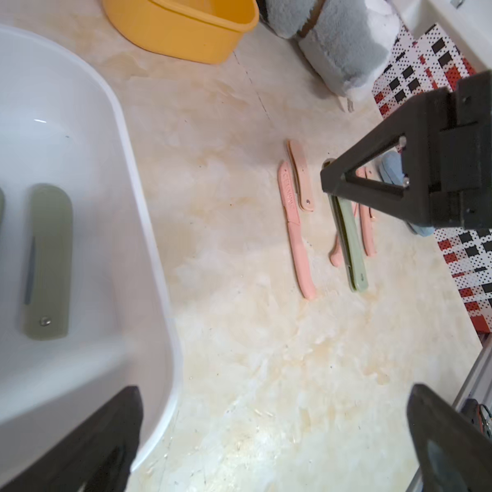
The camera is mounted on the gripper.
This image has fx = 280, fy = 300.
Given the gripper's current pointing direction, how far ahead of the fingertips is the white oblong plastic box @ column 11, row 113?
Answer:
0.159 m
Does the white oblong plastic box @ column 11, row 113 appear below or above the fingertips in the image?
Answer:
above
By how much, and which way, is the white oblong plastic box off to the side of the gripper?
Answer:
0.192 m left
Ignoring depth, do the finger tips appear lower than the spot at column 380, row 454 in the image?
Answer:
no
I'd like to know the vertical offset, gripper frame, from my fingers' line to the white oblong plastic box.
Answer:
0.076 m up
